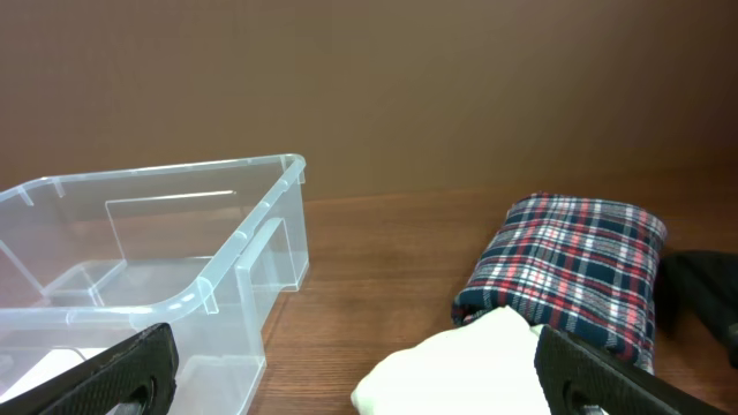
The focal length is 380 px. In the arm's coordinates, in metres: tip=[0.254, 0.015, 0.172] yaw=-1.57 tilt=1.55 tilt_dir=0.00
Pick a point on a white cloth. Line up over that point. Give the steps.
White cloth: at (465, 374)
Spot straight below the gripper: below the picture
Offset right in the picture ≈ 0.045 m
Offset up in the picture ≈ 0.087 m
Picture right, in the arm's axes = (cos(yaw), sin(yaw)) = (cos(-1.57), sin(-1.57)) = (0.001, -1.000)
Picture up, in the arm's axes = (-sin(yaw), cos(yaw)) = (1.000, 0.001)
Move = offset right · picture right + offset up · picture up = 0.045 · (0.001, -1.000) + 0.087 · (1.000, 0.001) = (0.087, -0.045) m
Goal = tip + move = (0.254, 0.015) + (0.087, -0.045) = (0.341, -0.030) m
Distance to move = √(0.087² + (-0.045)²) = 0.098 m
Lined up already (within 0.02 m)? 0.098 ≥ 0.02, so no
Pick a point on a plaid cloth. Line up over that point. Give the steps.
Plaid cloth: at (567, 264)
Spot straight below the gripper: below the picture
Offset right in the picture ≈ 0.159 m
Offset up in the picture ≈ 0.198 m
Picture right, in the arm's axes = (cos(yaw), sin(yaw)) = (cos(-1.57), sin(-1.57)) = (0.001, -1.000)
Picture up, in the arm's axes = (-sin(yaw), cos(yaw)) = (1.000, 0.001)
Move = offset right · picture right + offset up · picture up = 0.159 · (0.001, -1.000) + 0.198 · (1.000, 0.001) = (0.198, -0.159) m
Goal = tip + move = (0.254, 0.015) + (0.198, -0.159) = (0.452, -0.144) m
Distance to move = √(0.198² + (-0.159)²) = 0.254 m
Lined up already (within 0.02 m)? 0.254 ≥ 0.02, so no
